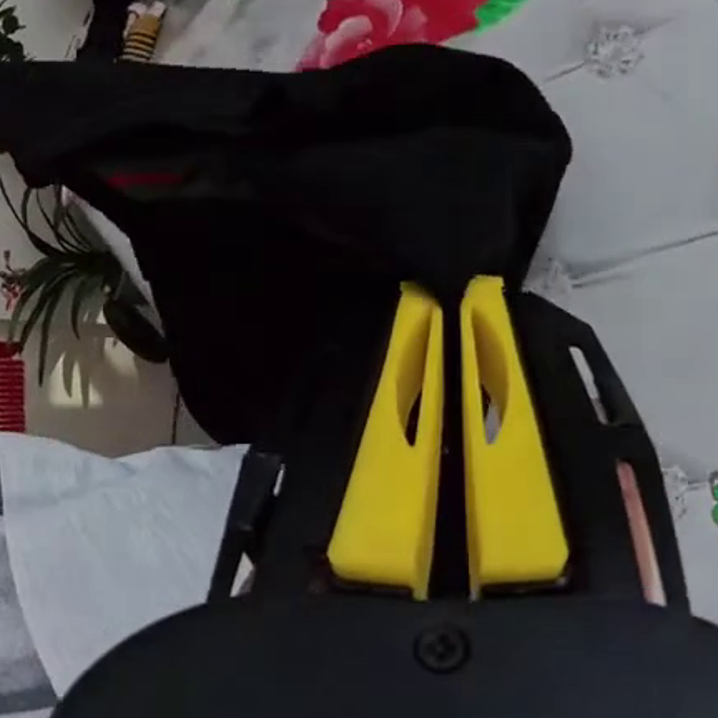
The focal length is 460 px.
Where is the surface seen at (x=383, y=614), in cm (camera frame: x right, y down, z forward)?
(0.2, 3.1, 5.3)

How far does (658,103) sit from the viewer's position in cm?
21.5

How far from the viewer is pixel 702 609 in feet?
0.69

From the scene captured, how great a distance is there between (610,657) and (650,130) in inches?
11.31

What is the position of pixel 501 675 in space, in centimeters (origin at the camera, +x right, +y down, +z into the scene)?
(1.5, 3.7, 4.6)

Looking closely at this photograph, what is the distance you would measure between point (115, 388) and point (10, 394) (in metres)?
0.56

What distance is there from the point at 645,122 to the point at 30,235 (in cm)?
210.2

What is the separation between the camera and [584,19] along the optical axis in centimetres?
24.1

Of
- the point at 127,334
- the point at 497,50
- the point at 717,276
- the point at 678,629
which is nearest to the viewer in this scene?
the point at 678,629

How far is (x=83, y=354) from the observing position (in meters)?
2.17

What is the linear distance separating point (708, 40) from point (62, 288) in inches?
87.64

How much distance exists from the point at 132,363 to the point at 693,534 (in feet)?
8.33

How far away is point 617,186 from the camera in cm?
24.1

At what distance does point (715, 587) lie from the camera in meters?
0.21

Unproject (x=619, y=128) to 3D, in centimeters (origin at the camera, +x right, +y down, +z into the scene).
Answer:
(16.1, -14.0, 23.5)

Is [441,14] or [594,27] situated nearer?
[594,27]

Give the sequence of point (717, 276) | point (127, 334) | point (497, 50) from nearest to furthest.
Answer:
1. point (717, 276)
2. point (497, 50)
3. point (127, 334)

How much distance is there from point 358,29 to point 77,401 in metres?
2.46

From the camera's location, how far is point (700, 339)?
0.21 metres

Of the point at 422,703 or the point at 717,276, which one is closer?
the point at 422,703

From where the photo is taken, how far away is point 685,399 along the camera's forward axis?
8.74 inches

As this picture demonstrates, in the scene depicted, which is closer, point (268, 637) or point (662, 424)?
point (268, 637)

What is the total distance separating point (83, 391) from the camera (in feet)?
7.41
